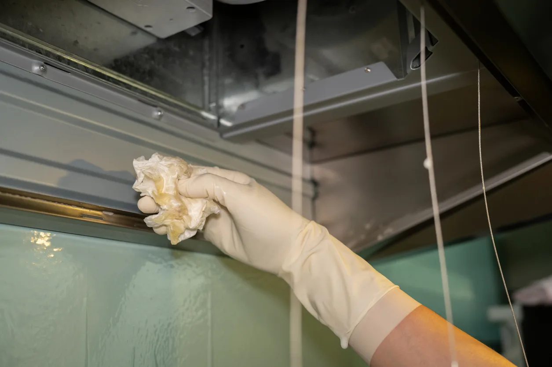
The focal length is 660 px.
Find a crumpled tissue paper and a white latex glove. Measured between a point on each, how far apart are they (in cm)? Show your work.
Crumpled tissue paper: at (170, 198), depth ≈ 61.2 cm
White latex glove: at (286, 248), depth ≈ 64.8 cm
Gap in the image plane ≈ 12.0 cm
Depth gap = 64.8 - 61.2 = 3.6 cm
Distance = √(gap in the image plane² + depth gap²) = √(12.0² + 3.6²) = 12.5 cm
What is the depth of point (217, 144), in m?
0.77
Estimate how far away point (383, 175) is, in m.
0.89
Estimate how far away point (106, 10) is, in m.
0.68
